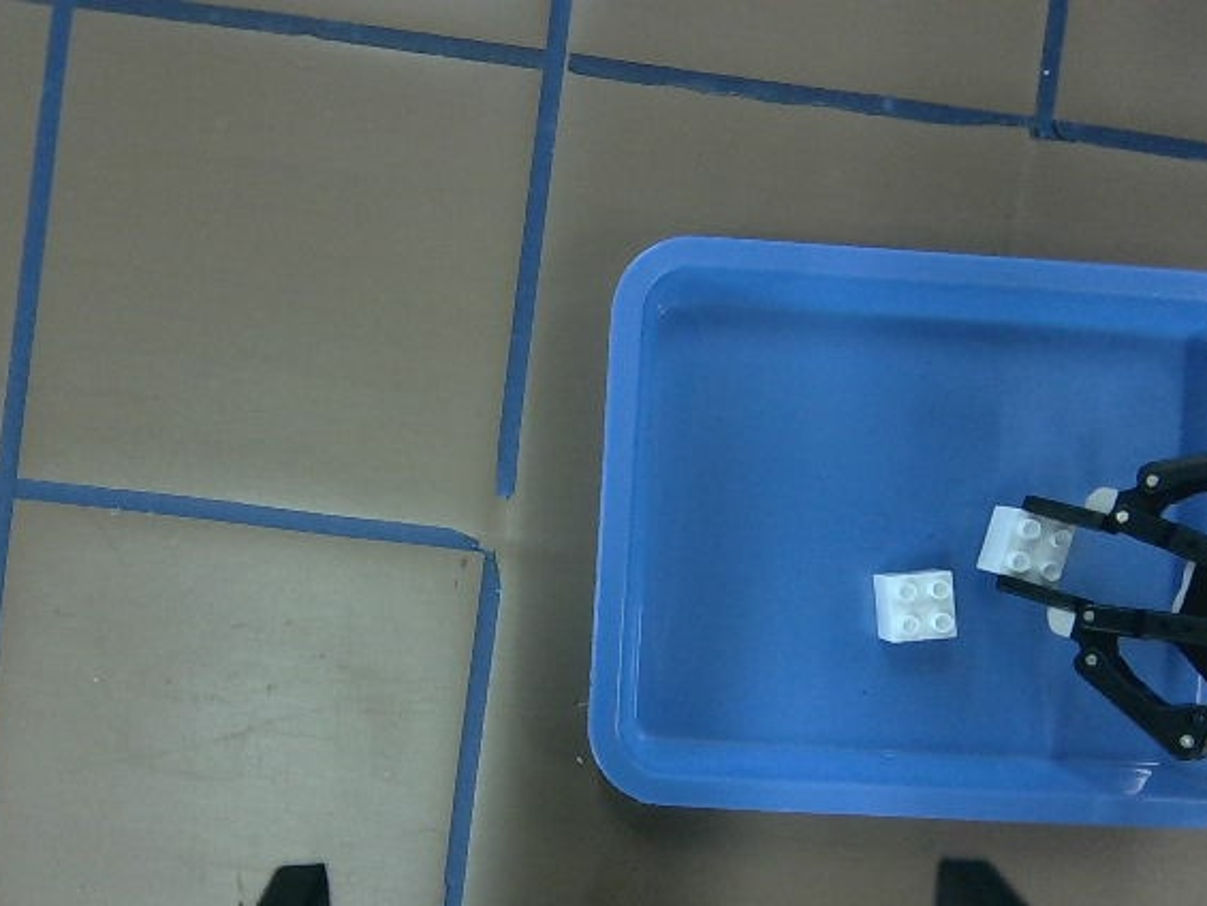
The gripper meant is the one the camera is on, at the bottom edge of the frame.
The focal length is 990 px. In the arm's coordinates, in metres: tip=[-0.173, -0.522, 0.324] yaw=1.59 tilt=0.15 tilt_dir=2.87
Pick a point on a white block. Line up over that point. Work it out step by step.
White block: pixel (913, 603)
Where the gripper would land: (563, 652)
Error right in the image ≈ 0.166 m
Error up in the image ≈ 0.022 m
Image right, in the arm's axes = (cos(yaw), sin(yaw)) = (cos(1.59), sin(1.59)) = (-0.019, 1.000)
Image up, in the arm's axes = (-sin(yaw), cos(yaw)) = (-1.000, -0.019)
Move = error right × image right + error up × image up = 0.166 × (-0.019, 1.000) + 0.022 × (-1.000, -0.019) = (-0.025, 0.166) m
Target = tip + move = (-0.173, -0.522) + (-0.025, 0.166) = (-0.198, -0.356) m
Distance to move = √((-0.025)² + 0.166²) = 0.168 m
Lined up before moving (within 0.02 m)? 0.168 ≥ 0.02, so no
